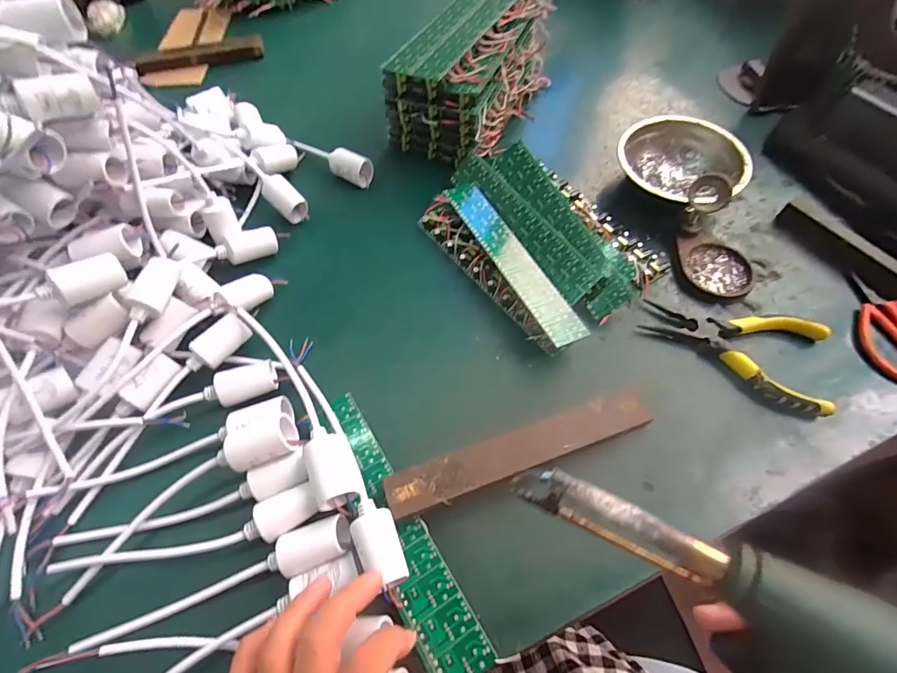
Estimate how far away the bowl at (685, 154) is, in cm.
45.7
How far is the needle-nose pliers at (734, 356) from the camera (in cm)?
36.9
